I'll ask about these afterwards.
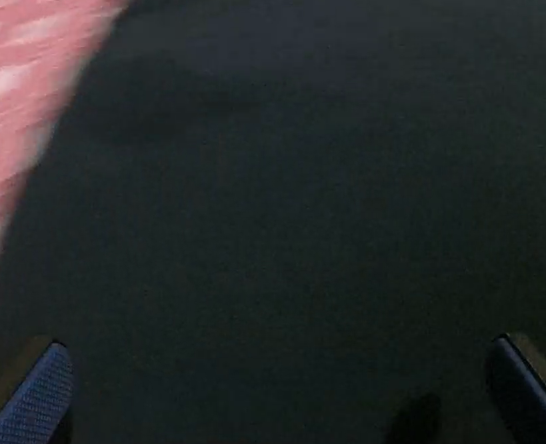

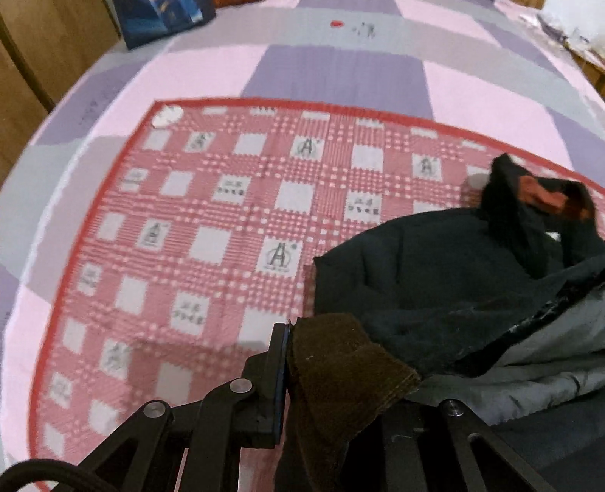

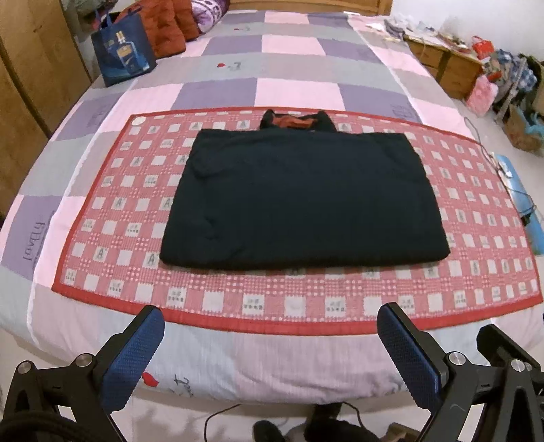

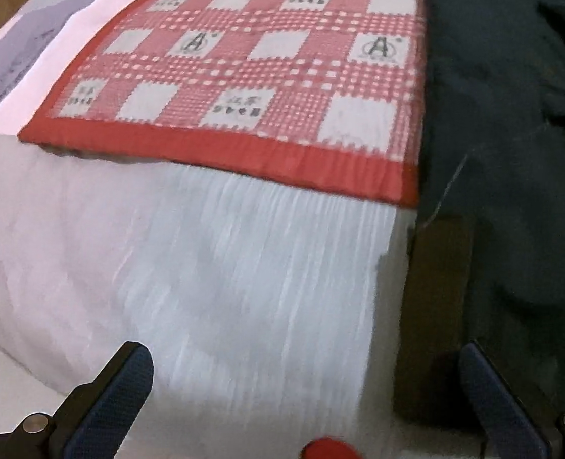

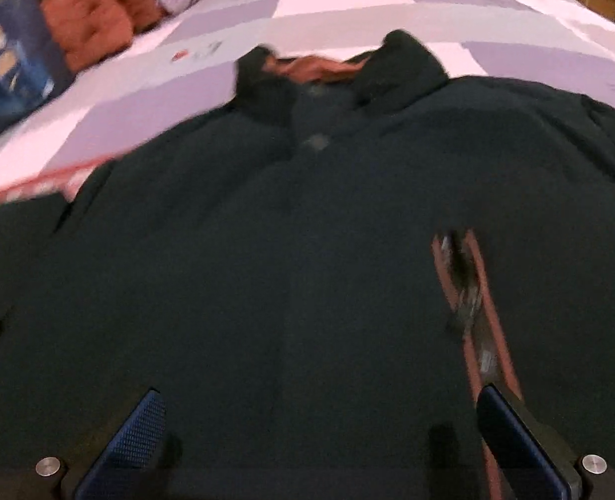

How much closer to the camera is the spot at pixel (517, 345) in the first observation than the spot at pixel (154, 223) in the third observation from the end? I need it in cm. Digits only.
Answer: 34.8
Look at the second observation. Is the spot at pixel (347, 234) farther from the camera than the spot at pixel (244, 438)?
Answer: yes
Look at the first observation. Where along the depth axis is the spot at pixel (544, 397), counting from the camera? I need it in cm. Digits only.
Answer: 7.3
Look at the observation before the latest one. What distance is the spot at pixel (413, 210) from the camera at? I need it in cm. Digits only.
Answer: 14.6
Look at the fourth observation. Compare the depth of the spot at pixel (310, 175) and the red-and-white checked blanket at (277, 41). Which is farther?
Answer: red-and-white checked blanket at (277, 41)
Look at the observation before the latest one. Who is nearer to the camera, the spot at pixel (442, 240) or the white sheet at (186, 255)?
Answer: spot at pixel (442, 240)
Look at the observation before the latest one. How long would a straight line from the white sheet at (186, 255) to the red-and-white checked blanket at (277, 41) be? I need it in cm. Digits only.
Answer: 16.7
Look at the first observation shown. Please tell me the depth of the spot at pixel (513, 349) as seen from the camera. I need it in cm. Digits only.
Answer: 9.0
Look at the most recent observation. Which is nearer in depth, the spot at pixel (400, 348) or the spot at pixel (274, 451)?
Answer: spot at pixel (274, 451)
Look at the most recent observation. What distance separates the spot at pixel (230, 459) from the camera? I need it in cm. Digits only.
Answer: 10.8
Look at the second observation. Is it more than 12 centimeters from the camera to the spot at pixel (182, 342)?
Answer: yes
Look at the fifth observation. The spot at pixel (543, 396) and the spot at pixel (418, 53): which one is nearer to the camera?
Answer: spot at pixel (543, 396)
